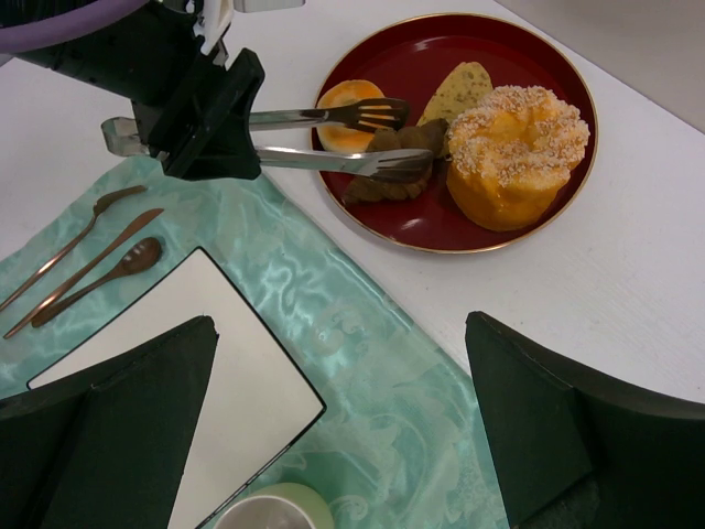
(1) What's the depth to the spot at pixel (454, 248)?
Solution: The depth is 43.6 cm.
(2) Compute the depth of the spot at pixel (648, 65) in camera coordinates.
Solution: Roughly 45.0 cm from the viewpoint.
(3) Give the depth of the red plate at (441, 226) relative to the camera.
Solution: 44.6 cm, roughly.
(4) Is a large sesame bun in the frame? Write 1 for yes and 0 for no.
Solution: 1
(5) Locate the pale oval bread with one point.
Solution: (463, 89)
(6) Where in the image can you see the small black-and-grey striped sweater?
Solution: I can't spot any small black-and-grey striped sweater.
